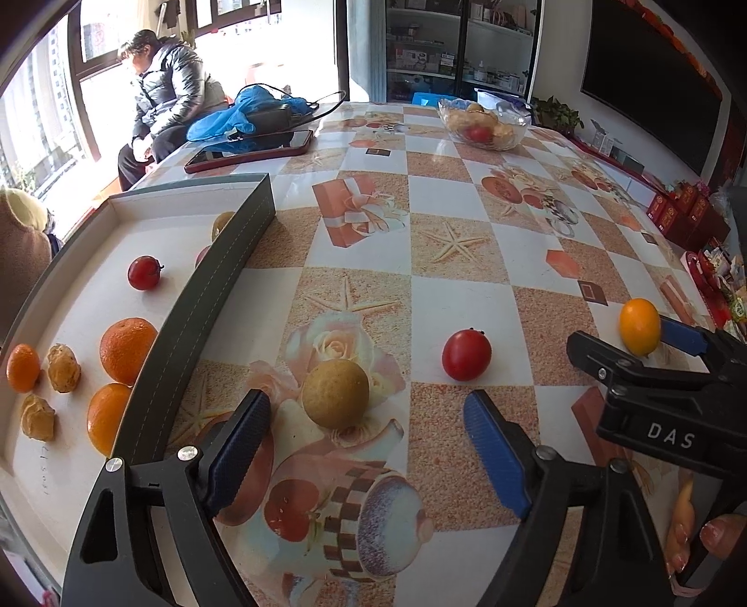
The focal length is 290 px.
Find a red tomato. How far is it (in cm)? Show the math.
Pixel: (467, 354)
Edge pixels: (466, 328), (466, 381)
Size in the image = 381 - 328 = 53 px
Real size ~ 2.3 cm
Depth = focal length * real size / size in the image = 290 * 2.3 / 53 = 12.6 cm
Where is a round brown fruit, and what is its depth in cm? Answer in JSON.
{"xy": [335, 393], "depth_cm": 10.1}
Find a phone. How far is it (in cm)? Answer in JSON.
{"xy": [249, 152], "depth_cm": 27.4}
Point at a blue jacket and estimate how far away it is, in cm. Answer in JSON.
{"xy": [247, 114], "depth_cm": 30.2}
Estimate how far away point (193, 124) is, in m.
0.322
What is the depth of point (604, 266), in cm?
17.7
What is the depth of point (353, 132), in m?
0.317
